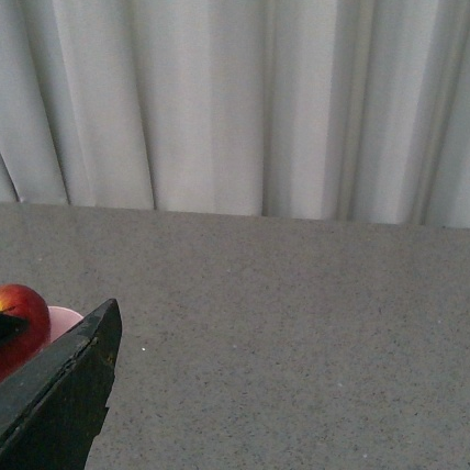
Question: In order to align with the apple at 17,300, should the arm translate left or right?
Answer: left

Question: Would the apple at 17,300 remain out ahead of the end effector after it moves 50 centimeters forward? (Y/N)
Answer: N

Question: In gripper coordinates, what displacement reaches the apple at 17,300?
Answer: left by 21.7 centimeters, down by 18.7 centimeters, forward by 21.3 centimeters

